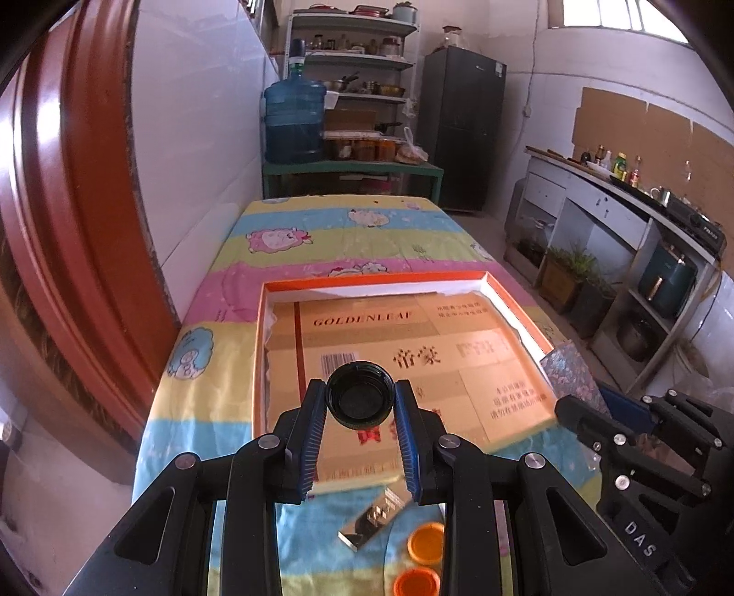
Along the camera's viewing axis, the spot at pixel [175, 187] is eleven inches out.
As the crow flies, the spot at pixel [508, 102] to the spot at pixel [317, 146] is seventy-seven inches.
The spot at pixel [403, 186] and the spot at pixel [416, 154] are fifty-two inches apart.
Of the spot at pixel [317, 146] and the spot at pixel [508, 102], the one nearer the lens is the spot at pixel [317, 146].
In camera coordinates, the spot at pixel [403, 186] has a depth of ninety-three inches.
